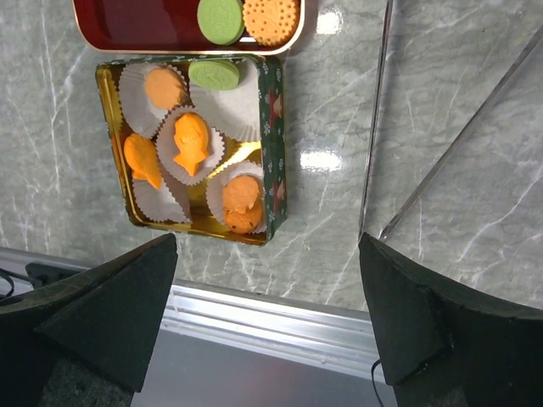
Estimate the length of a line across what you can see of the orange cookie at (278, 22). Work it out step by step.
True span ≈ 4.7 cm
Opposite edges: (244, 22), (298, 22)
Span in pixels = 298 - 244 = 54 px
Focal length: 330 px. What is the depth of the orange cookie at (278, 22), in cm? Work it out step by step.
Depth = focal length · true span / span in pixels = 330 · 4.7 / 54 = 28.7 cm
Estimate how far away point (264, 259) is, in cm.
39.3
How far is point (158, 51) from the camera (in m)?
0.302
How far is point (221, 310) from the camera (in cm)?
45.2
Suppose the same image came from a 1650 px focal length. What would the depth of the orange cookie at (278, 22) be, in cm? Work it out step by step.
Depth = focal length · true span / span in pixels = 1650 · 4.7 / 54 = 143.6 cm
